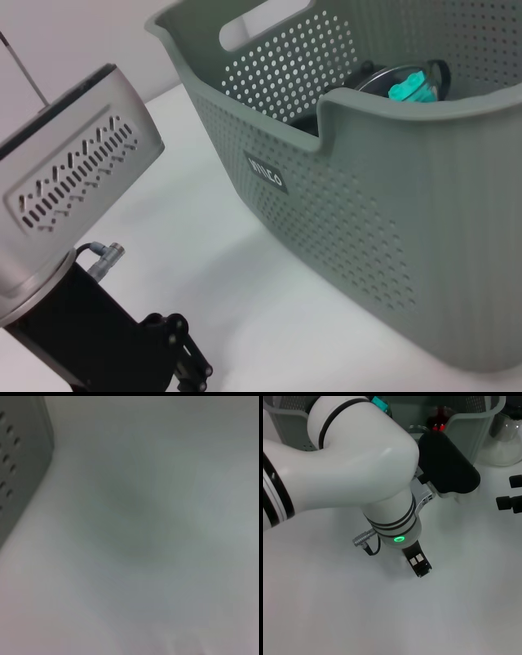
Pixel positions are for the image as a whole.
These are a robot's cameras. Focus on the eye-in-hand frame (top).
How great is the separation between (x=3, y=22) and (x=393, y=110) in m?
0.67

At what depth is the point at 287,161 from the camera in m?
0.30

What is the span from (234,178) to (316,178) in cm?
20.1

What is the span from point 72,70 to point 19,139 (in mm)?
585

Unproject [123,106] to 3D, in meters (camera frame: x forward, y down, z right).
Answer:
(0.248, -0.046, -0.071)

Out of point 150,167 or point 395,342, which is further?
point 150,167

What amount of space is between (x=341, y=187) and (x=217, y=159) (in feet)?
1.16

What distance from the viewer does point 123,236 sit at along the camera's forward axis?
0.54 m

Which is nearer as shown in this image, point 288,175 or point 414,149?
point 414,149

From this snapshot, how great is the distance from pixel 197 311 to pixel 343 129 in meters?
0.25

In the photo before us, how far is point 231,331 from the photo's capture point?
0.39m

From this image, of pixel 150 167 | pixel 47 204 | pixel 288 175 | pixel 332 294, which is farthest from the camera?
pixel 150 167

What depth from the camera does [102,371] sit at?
0.26m

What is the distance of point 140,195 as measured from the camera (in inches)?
23.55

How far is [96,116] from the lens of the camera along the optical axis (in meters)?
0.24

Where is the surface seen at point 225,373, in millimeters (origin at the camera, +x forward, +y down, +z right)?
(360, 127, -29)

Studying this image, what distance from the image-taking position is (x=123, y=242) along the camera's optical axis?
533 millimetres

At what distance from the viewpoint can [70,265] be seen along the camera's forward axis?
24.8cm

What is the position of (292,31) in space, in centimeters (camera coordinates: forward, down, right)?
(51.7, -17.4, 2.8)

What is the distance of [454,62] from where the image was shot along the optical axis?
484mm

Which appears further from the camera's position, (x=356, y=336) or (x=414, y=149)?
(x=356, y=336)

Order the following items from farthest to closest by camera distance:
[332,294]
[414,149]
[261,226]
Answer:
[261,226]
[332,294]
[414,149]

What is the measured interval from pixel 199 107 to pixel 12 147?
0.757 ft
